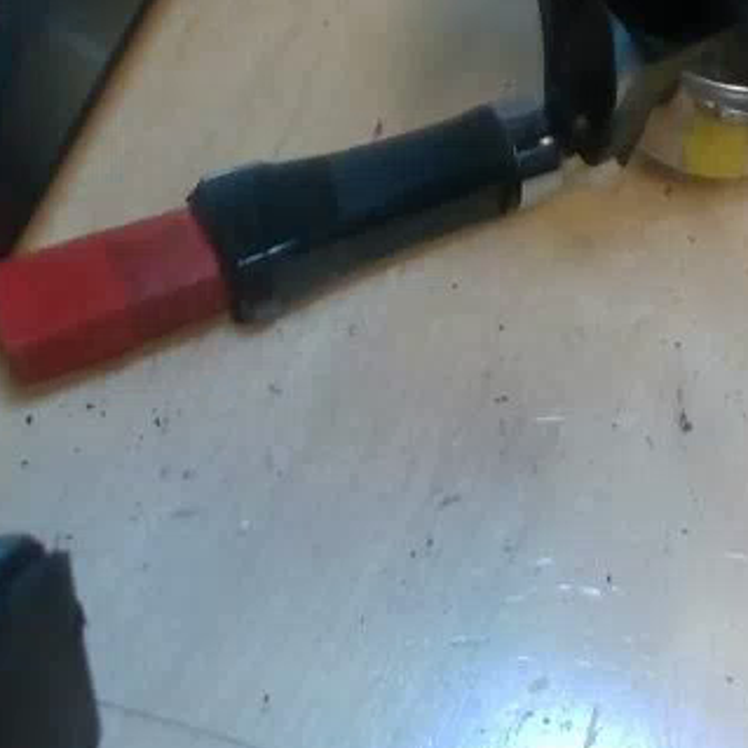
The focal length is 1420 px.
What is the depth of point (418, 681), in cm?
29.0
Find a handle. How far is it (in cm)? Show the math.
Location: (294, 223)
Edge pixels: (221, 255), (541, 123)
Size in the image = sqrt((541 - 221)**2 + (255 - 123)**2) = 346 px
Real size ~ 7.8 cm
Depth = focal length * real size / size in the image = 1420 * 7.8 / 346 = 32.0 cm
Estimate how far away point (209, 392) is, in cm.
31.4
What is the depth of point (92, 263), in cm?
29.6
